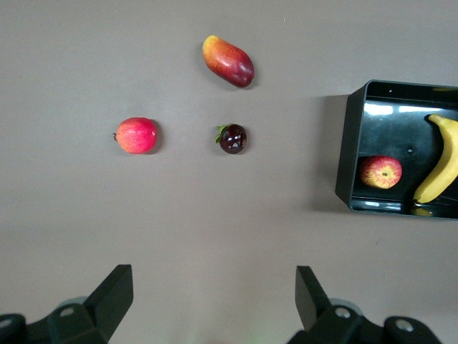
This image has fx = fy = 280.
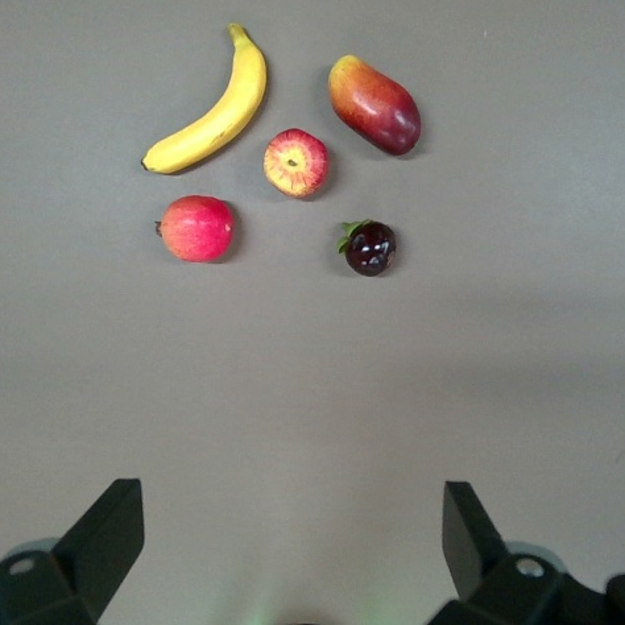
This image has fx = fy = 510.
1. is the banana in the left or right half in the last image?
Left.
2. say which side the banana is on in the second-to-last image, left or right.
Right.
